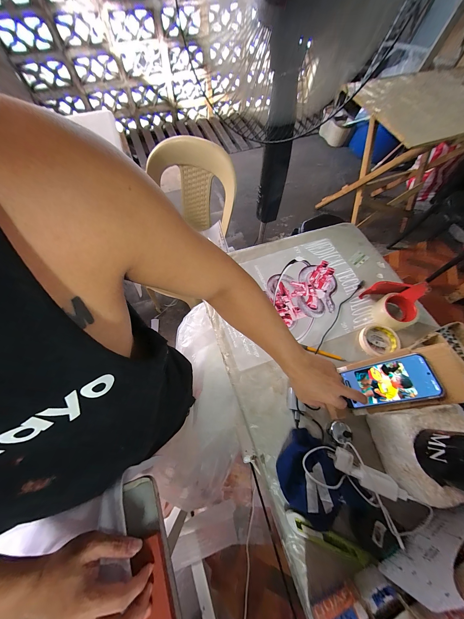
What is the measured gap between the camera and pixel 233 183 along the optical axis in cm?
89.8

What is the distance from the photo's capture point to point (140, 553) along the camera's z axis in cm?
29.3

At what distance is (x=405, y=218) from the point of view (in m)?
1.68

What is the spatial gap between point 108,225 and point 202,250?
126mm

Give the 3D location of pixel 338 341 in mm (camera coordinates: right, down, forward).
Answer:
(293, 87, 581)

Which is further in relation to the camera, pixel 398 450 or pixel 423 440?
pixel 398 450

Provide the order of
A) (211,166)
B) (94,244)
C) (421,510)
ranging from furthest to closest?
(211,166) > (421,510) > (94,244)

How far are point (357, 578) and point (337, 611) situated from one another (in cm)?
6.7

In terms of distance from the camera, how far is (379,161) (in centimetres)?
204.4

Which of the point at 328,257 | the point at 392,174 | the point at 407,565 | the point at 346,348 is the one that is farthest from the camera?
the point at 392,174

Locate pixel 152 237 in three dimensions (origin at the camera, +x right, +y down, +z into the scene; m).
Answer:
(-0.066, -0.059, 0.174)

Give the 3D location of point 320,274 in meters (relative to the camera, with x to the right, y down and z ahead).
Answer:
(0.281, -0.112, 0.672)

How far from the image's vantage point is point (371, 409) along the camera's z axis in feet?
1.44

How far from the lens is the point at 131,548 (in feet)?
0.93

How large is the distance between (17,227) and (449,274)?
2405 millimetres

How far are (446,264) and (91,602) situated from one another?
2390 mm

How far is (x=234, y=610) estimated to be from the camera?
0.85 m

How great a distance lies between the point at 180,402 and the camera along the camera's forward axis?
1.462 feet

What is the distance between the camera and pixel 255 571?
0.94 meters

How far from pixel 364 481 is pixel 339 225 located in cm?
74.0

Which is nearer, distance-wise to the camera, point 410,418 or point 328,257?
point 410,418

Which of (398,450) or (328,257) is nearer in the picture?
(398,450)

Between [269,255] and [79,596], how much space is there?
740 mm
